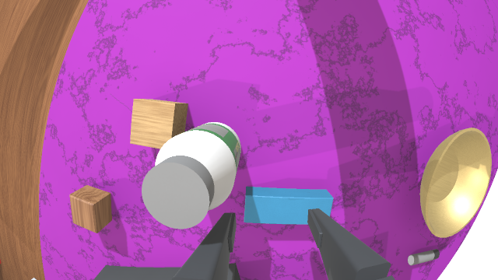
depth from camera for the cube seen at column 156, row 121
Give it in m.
0.157
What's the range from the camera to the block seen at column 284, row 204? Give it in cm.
17.9
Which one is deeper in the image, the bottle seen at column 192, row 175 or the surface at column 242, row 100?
surface at column 242, row 100
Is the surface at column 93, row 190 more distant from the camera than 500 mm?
No
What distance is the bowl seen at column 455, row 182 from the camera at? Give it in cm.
19.4
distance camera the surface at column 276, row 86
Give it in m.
0.186
